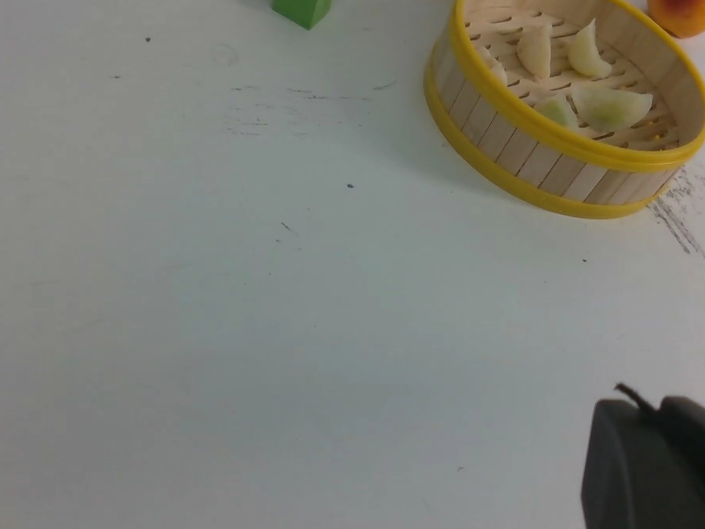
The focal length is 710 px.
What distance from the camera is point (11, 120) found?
0.43 m

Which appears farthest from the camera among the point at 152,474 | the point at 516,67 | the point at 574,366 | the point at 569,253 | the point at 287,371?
the point at 516,67

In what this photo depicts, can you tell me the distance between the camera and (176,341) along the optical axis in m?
0.38

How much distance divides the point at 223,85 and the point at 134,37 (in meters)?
0.07

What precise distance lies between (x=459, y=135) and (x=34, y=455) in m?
0.35

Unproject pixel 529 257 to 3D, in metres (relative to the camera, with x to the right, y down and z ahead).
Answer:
(0.124, -0.005, 0.491)

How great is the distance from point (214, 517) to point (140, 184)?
0.676ft

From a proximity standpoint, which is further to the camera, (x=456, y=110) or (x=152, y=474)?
(x=456, y=110)

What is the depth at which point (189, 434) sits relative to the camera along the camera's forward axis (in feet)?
1.14

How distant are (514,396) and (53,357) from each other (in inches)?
9.94

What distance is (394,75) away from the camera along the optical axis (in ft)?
1.87

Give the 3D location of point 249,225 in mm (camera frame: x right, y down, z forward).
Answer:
(-63, -24, 437)

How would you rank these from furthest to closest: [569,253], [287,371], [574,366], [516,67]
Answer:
[516,67], [569,253], [574,366], [287,371]

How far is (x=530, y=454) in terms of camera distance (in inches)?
15.58

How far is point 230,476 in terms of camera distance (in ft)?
1.12

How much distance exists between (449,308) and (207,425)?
16.8 cm

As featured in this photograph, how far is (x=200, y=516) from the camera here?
12.87 inches

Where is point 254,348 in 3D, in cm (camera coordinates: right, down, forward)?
(-5.3, 4.6, 38.6)

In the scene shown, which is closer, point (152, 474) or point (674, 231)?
point (152, 474)

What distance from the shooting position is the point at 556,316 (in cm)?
46.4

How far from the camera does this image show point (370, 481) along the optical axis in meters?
0.36

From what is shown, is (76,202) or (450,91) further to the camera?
(450,91)

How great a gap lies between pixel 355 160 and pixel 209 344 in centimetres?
18.3
